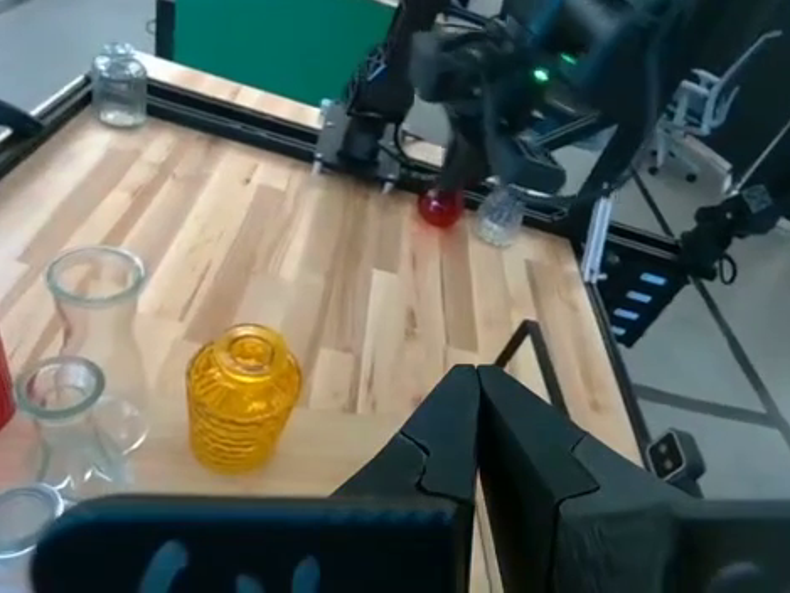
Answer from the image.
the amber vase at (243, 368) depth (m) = 0.334
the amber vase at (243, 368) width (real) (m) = 0.067
